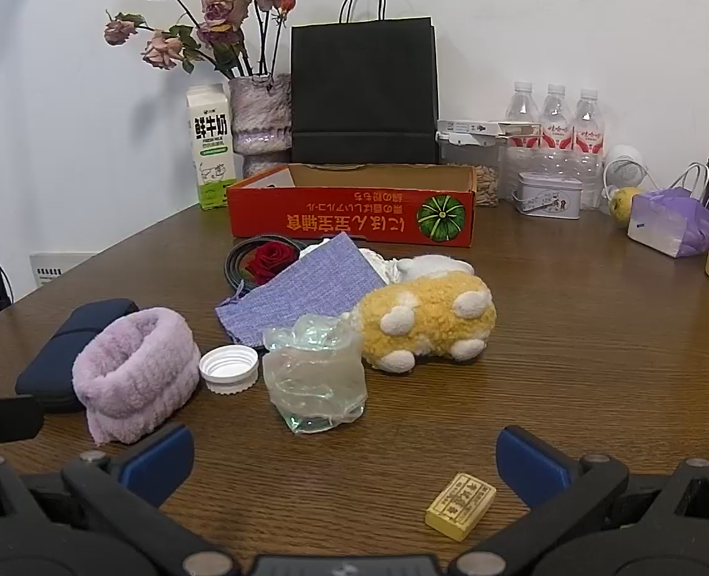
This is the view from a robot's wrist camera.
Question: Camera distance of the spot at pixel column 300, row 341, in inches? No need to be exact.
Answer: About 10 in

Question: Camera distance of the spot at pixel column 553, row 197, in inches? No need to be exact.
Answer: About 28 in

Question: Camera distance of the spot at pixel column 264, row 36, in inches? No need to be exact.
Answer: About 28 in

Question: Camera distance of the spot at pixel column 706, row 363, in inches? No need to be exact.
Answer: About 12 in

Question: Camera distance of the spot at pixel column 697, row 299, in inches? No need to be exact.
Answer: About 16 in

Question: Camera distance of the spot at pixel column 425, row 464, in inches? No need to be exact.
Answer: About 9 in

